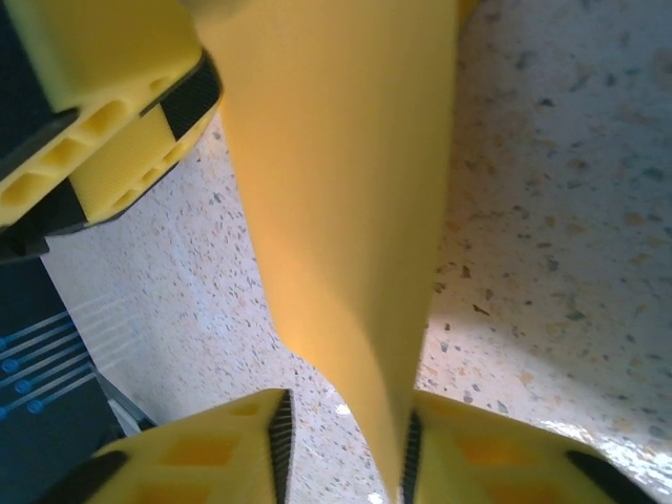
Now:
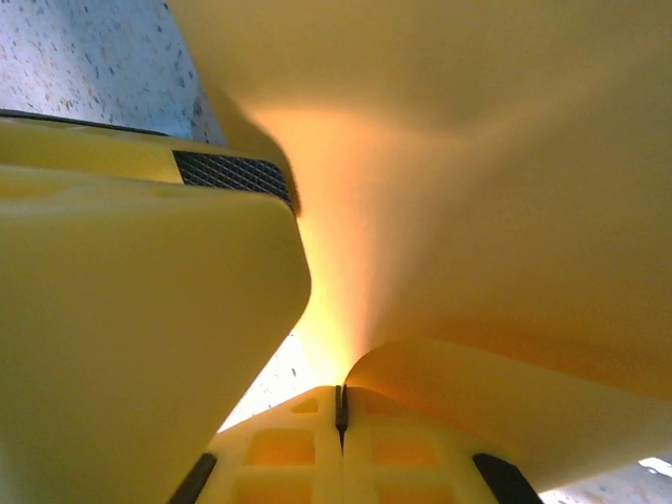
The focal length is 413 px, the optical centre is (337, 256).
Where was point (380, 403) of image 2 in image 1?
on the gripper
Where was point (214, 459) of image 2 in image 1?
on the gripper
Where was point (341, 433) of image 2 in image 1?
on the gripper
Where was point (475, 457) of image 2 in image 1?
on the gripper
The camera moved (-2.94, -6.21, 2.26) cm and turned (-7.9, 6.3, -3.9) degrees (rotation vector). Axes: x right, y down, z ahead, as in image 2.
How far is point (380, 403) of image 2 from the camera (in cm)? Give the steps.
Same point in image 1: it moves with the camera, so can't triangulate
Depth ≈ 8.0 cm
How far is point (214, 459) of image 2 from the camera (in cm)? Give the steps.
Same point in image 1: it moves with the camera, so can't triangulate
Depth ≈ 6.1 cm
